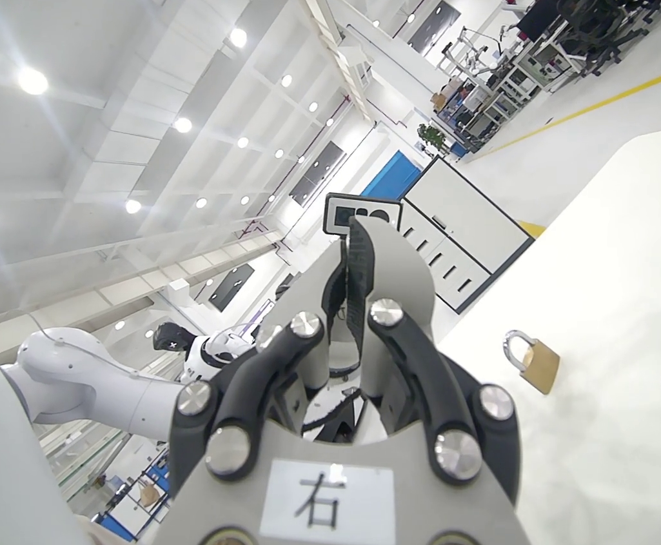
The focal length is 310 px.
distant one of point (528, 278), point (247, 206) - Point (247, 206)
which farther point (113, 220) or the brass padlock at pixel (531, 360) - Point (113, 220)
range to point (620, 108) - 211 cm
